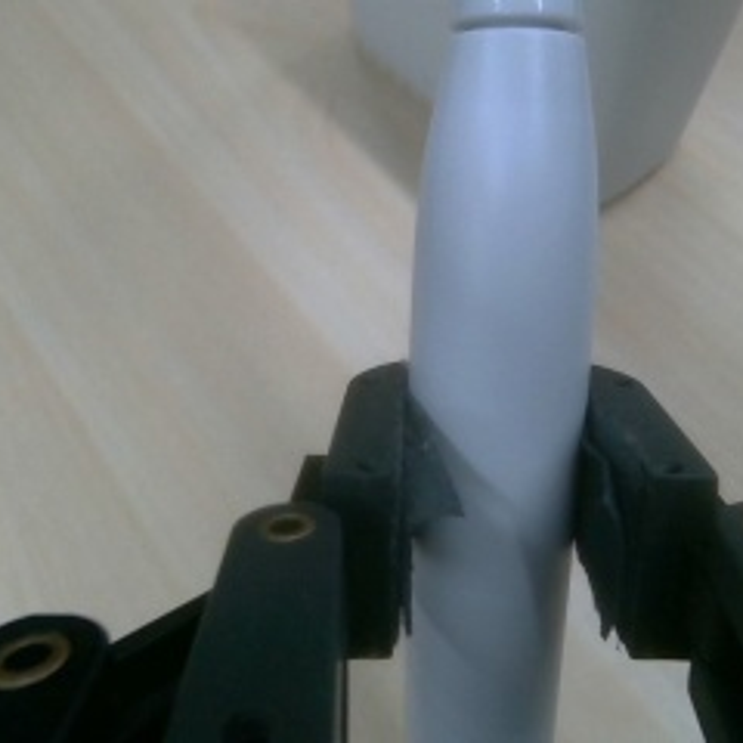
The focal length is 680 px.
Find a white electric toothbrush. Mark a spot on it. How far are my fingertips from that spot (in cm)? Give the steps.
Where the fingertips would meet: at (479, 410), depth ~ 11.2 cm
White electric toothbrush: at (499, 311), depth ~ 8.0 cm
Ahead = object depth - fingertip depth = 8.0 - 11.2 = -3.2 cm
Right of the fingertips ~ 0.0 cm
Down from the fingertips ~ -1.4 cm
Total distance = sqrt(ahead**2 + right**2 + down**2) = sqrt((-3.2)**2 + 0.0**2 + (-1.4)**2) = 3.5 cm
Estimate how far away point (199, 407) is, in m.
0.222
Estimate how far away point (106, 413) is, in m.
0.221
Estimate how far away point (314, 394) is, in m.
0.223
